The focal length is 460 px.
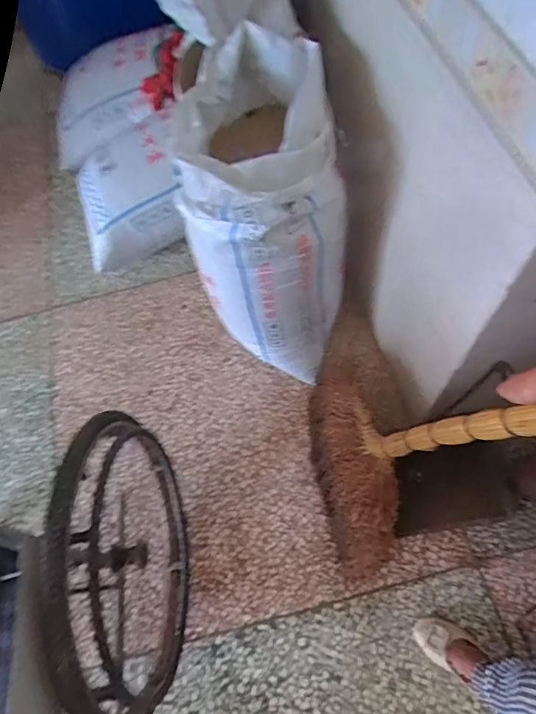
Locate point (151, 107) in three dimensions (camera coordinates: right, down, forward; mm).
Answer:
(-422, -901, 1660)

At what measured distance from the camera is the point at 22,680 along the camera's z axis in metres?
0.576

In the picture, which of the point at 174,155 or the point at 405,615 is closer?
the point at 174,155

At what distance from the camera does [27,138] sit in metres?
1.912

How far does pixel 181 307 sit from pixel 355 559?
2.963 feet

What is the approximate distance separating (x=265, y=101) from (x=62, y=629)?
3.670 feet

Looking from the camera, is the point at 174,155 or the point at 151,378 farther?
the point at 151,378

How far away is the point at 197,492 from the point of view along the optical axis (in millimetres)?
1209

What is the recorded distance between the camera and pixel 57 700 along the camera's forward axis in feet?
2.036

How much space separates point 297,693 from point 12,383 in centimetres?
114.4

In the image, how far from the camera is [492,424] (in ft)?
2.217

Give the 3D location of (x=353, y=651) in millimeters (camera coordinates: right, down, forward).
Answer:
(190, 652, 1019)

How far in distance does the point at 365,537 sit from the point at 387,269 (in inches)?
24.54

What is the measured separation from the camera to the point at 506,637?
994 millimetres

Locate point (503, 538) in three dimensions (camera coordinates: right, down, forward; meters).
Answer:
(0.558, 0.431, 1.091)

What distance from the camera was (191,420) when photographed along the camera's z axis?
1292 mm

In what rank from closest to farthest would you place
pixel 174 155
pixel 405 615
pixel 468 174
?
pixel 468 174 < pixel 174 155 < pixel 405 615

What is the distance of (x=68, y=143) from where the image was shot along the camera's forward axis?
165.1cm

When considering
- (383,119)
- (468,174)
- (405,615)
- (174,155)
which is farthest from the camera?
(383,119)

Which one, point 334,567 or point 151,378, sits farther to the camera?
point 151,378

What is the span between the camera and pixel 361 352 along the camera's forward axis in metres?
1.360

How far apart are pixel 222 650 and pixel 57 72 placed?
2.356m

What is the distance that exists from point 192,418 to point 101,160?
0.828m
